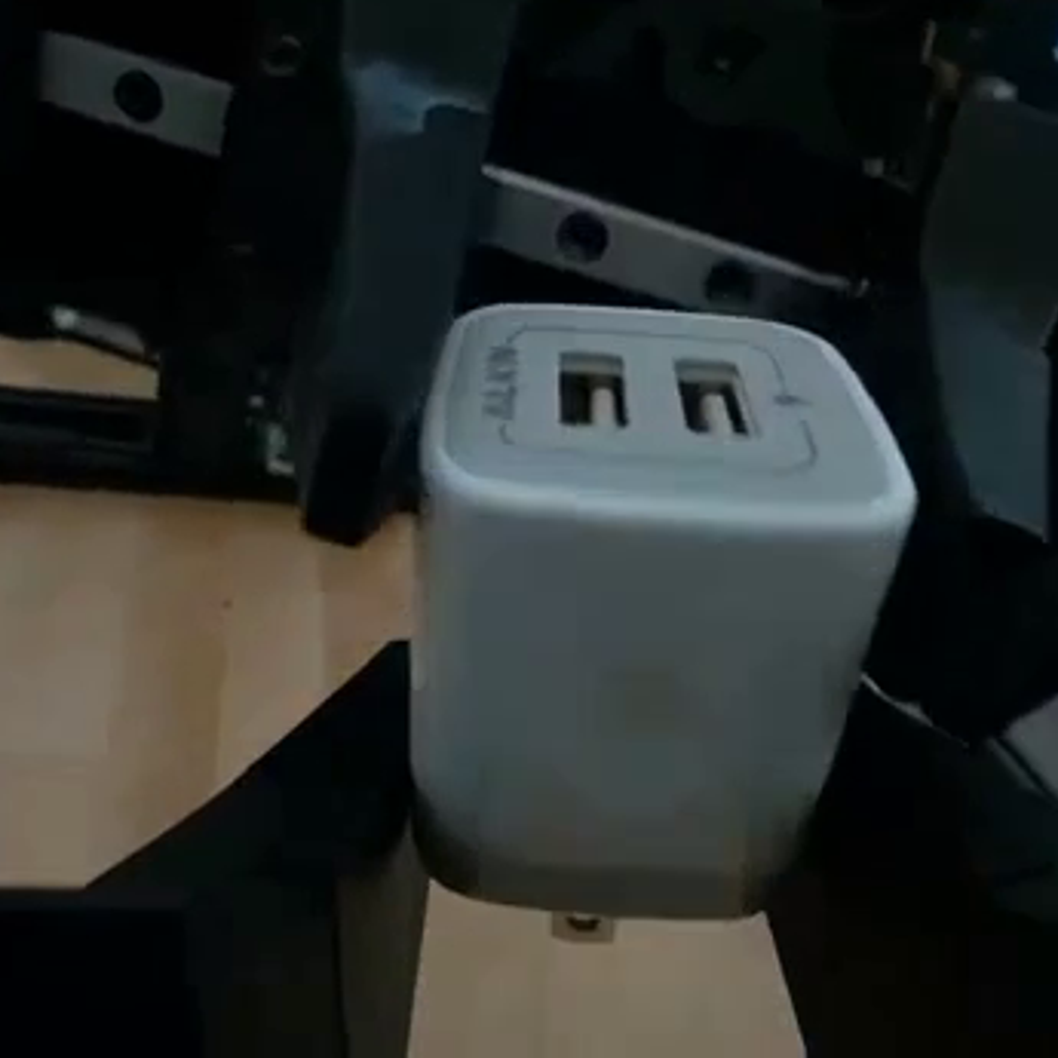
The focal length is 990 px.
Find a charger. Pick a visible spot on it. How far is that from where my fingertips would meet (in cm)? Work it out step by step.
Where the fingertips would meet: pixel (586, 676), depth: about 10.9 cm
Charger: pixel (657, 617), depth: about 6.5 cm
Forward = object depth - fingertip depth = 6.5 - 10.9 = -4.4 cm
Right of the fingertips: about 0.1 cm
Down from the fingertips: about -1.1 cm
Total distance = sqrt(forward^2 + right^2 + down^2) = sqrt((-4.4)^2 + 0.1^2 + (-1.1)^2) = 4.5 cm
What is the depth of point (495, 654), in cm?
6.8
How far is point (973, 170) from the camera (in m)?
0.110
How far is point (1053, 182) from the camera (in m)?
0.108
